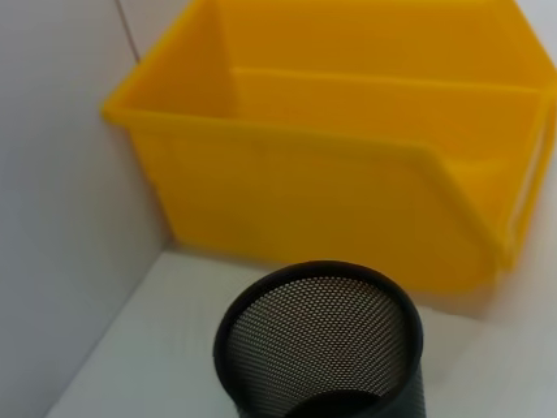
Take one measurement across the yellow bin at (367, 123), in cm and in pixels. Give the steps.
Real size ≈ 24.5 cm
Edges: (130, 74), (549, 154)
Size in pixels = √((549 − 130)² + (154 − 74)²) = 427 px
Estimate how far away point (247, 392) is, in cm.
35.3
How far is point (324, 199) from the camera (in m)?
0.420
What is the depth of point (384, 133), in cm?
51.7
